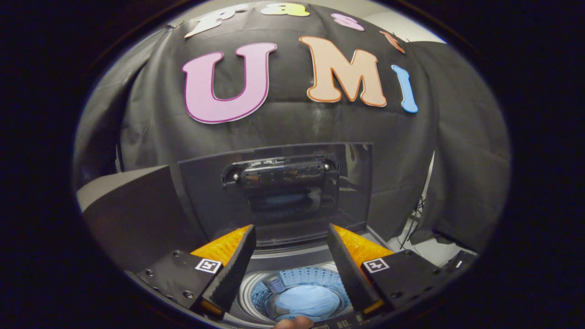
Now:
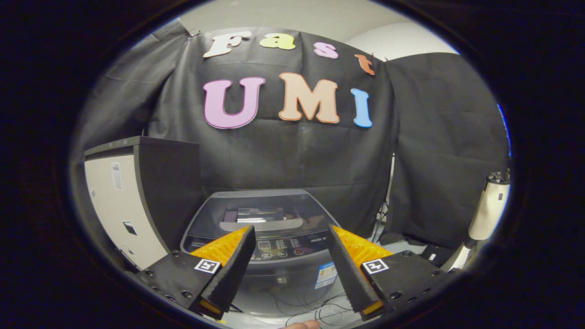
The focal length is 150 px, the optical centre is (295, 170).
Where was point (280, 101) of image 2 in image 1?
[306, 73]
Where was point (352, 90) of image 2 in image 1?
[392, 66]
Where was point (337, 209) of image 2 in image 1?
[378, 217]
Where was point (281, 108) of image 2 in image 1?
[310, 83]
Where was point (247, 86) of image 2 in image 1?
[248, 56]
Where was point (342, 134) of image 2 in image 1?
[389, 121]
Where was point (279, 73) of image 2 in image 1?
[297, 37]
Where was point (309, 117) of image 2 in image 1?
[351, 97]
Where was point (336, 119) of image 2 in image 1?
[383, 102]
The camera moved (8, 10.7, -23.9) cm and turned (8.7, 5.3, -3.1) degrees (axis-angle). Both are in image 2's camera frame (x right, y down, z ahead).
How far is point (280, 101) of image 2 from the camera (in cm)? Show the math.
Match in image 1: (306, 73)
Lens distortion: too large to triangulate
Estimated depth ≈ 63.6 cm
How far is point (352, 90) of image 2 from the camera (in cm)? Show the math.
Match in image 1: (392, 66)
Lens distortion: too large to triangulate
Estimated depth ≈ 75.9 cm
